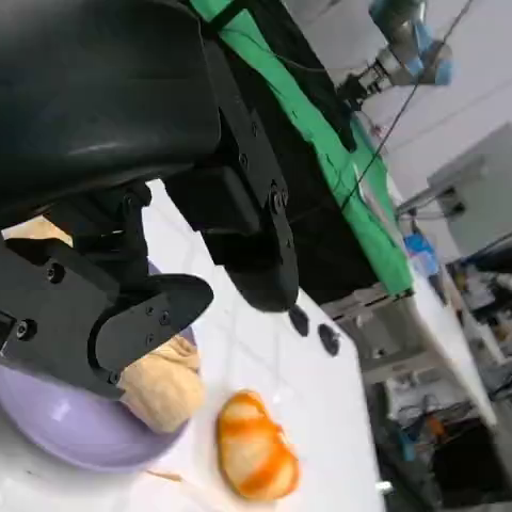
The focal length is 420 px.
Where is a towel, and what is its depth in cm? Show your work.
Pixel: (161, 385)
Endpoints: (134, 414), (198, 355)
Size in the image = sqrt((198 - 134)^2 + (414 - 355)^2) = 87 px
Physical size ≈ 6.5 cm
Distance = focal length * physical size / size in the image = 420 * 6.5 / 87 = 31.4 cm
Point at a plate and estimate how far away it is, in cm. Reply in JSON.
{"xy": [77, 433], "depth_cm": 28.7}
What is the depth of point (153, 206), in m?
0.510
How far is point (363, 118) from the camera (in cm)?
161.4
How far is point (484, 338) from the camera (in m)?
2.184
